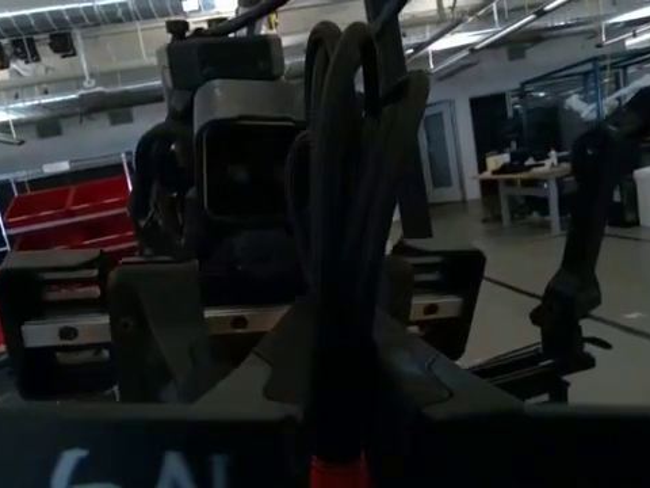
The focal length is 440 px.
[request] distance from camera to the point at x=69, y=45? Tell me briefly.
[reply] Close to 4.08 m.
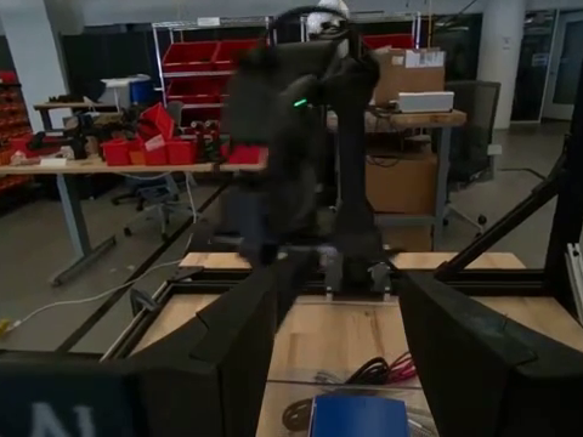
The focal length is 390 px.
[request] distance from camera to the point at x=332, y=329? Tell me briefly.
[reply] Close to 0.66 m.
